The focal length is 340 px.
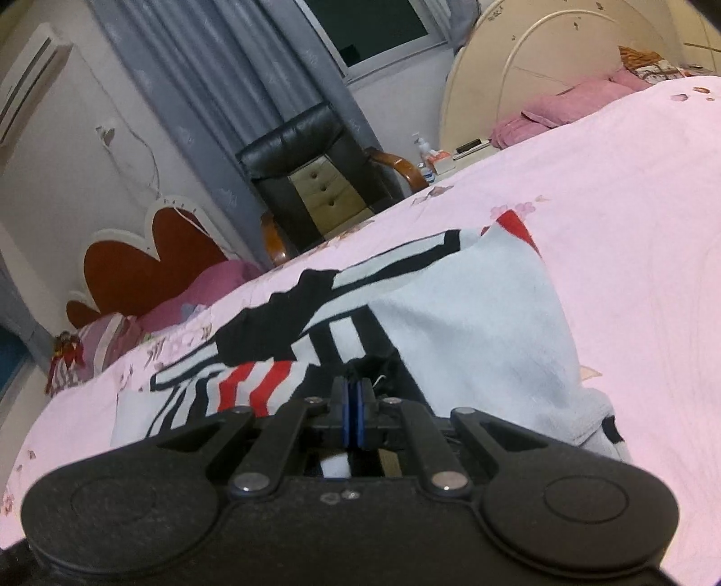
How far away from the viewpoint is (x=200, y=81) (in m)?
1.123

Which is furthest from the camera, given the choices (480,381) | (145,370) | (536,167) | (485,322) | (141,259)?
(141,259)

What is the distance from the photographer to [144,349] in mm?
480

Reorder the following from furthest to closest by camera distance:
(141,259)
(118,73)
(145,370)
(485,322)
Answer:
1. (141,259)
2. (118,73)
3. (145,370)
4. (485,322)

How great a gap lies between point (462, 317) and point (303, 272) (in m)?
0.208

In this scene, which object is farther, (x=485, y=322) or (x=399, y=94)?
(x=399, y=94)

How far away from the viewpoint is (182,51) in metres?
1.017

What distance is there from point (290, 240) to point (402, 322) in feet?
3.971

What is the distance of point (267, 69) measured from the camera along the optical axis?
3.722 ft

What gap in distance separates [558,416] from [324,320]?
21.0 centimetres

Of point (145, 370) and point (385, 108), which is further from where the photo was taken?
point (385, 108)

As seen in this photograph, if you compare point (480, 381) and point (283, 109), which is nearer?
point (480, 381)

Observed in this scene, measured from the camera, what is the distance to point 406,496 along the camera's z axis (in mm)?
55

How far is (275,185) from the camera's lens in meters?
1.257

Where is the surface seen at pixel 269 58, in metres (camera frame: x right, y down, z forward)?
(-0.359, -1.052, 1.109)

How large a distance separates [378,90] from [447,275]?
1491 millimetres

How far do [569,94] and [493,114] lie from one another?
1.474 ft

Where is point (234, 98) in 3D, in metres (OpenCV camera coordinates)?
(-0.523, -0.906, 1.199)

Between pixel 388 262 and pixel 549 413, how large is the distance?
0.683ft

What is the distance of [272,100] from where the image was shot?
1228mm

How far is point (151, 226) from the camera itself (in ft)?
5.003

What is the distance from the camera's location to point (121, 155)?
1.323m

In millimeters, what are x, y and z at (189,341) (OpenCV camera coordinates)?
(-230, 48, 428)
